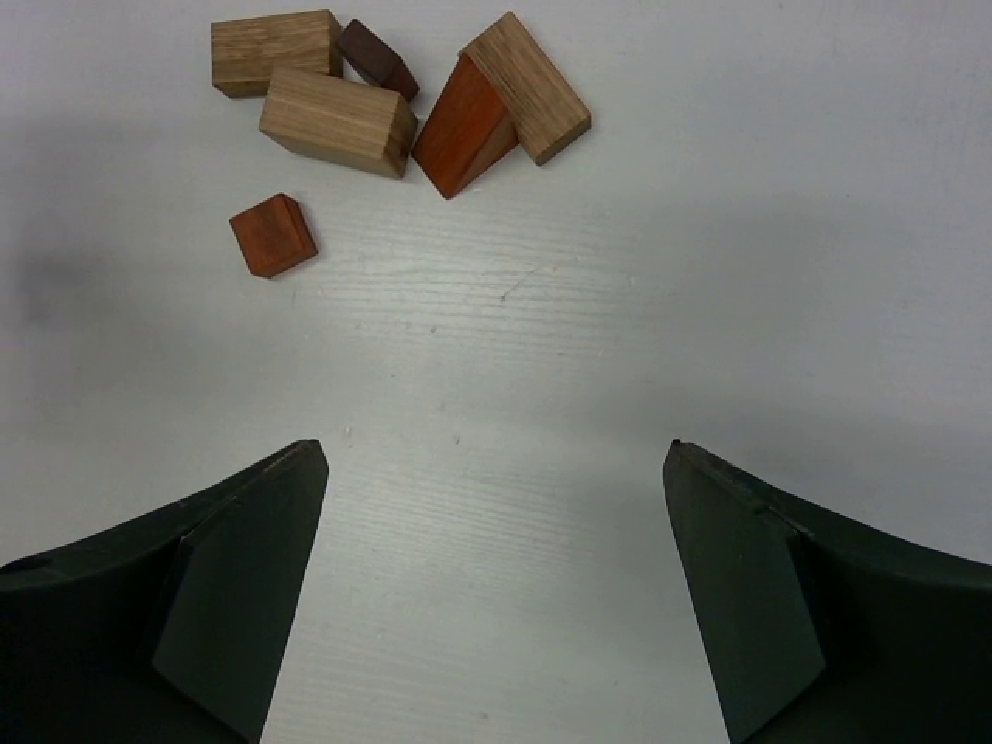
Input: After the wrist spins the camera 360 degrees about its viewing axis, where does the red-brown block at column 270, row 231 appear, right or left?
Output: left
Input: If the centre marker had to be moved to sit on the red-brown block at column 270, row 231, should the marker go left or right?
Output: left
